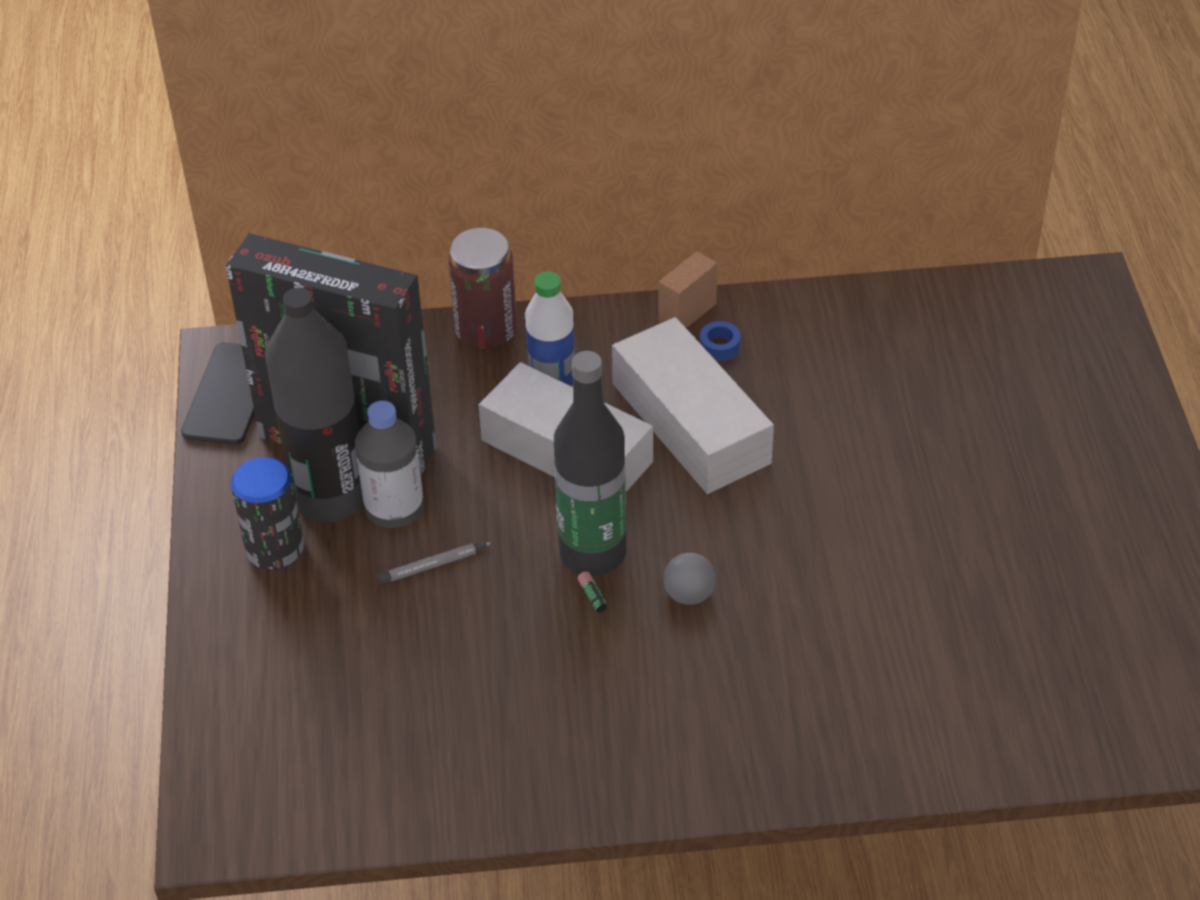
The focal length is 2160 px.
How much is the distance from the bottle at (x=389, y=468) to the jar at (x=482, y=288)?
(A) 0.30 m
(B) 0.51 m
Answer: A
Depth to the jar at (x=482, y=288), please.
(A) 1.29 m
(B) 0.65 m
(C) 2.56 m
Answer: C
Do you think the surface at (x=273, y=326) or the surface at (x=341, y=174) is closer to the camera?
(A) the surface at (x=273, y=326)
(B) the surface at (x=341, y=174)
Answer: A
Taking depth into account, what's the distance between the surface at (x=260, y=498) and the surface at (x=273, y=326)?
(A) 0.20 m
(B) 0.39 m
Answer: A
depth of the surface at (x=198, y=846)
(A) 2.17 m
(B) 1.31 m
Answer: A
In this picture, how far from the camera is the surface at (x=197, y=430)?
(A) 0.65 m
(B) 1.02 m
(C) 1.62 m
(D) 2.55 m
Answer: D
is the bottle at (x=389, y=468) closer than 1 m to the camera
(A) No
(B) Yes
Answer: A
